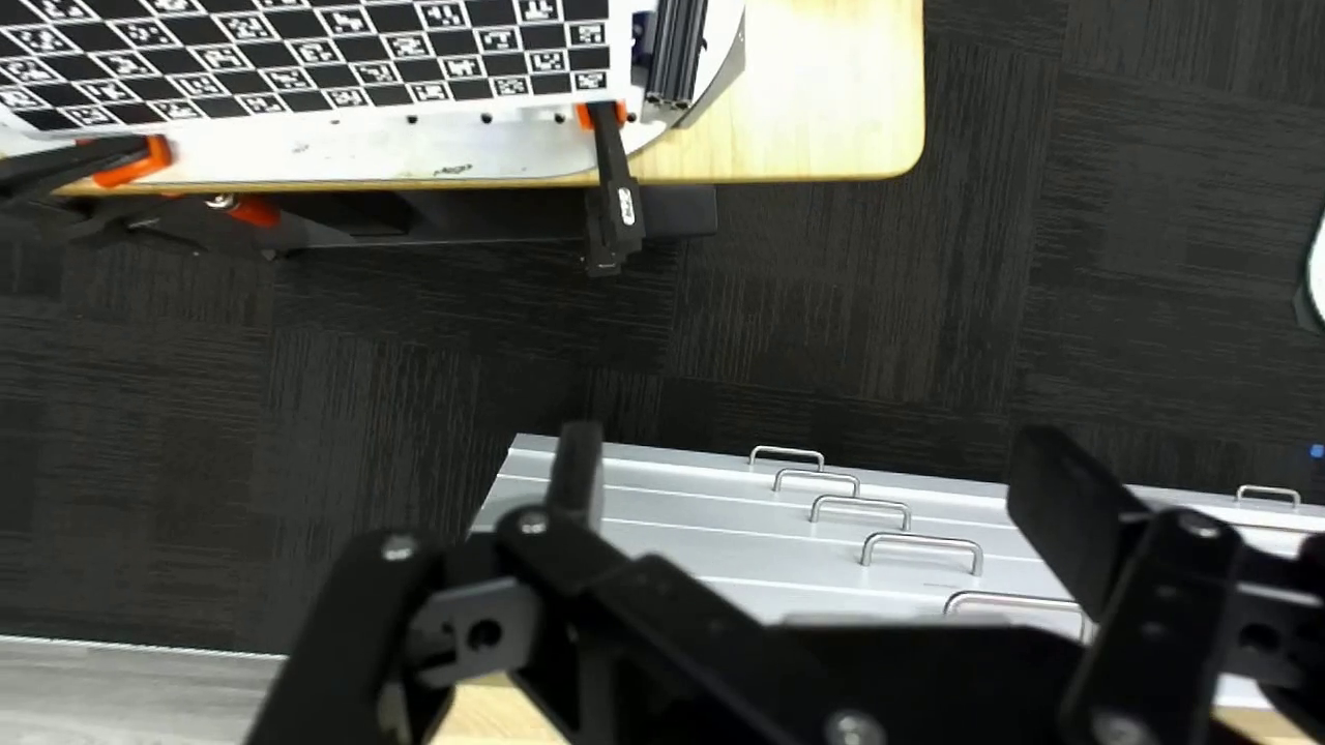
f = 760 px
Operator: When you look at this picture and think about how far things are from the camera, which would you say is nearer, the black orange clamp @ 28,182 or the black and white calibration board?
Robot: The black and white calibration board
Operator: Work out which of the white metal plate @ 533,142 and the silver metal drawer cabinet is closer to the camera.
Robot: The white metal plate
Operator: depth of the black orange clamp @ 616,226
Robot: About 42.6 centimeters
